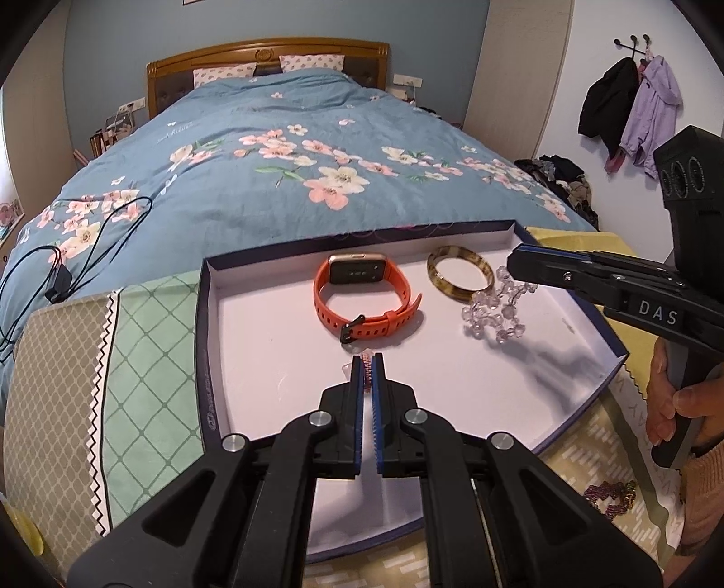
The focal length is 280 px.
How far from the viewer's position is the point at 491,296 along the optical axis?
205 millimetres

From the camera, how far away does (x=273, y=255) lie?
192 millimetres

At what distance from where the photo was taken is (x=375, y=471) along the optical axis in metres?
0.123

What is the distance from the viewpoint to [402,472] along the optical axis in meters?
0.067

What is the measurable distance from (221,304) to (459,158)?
2.774 feet

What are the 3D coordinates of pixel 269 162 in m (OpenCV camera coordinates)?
(-0.174, -0.234, 0.447)

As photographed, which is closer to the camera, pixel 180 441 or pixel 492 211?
pixel 180 441

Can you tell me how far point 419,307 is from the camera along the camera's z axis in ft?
0.667

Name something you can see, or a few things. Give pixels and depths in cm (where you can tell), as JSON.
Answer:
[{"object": "mottled brown-and-cream resin bangle", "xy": [459, 277]}, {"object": "clear faceted bead bracelet", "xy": [493, 314]}, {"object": "orange silicone-strap smartwatch", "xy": [362, 296], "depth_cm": 20.4}]

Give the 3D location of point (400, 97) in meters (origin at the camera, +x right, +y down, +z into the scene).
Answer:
(0.290, -1.600, 1.889)

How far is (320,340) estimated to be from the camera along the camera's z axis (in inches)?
6.84

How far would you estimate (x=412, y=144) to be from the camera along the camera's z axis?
2.637ft

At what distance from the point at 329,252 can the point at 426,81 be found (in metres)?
2.447

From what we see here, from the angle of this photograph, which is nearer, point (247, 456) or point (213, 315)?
point (247, 456)

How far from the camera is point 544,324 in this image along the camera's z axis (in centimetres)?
20.7

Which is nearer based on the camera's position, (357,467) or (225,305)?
(357,467)

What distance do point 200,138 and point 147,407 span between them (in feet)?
2.382

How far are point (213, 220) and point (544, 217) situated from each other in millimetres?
684
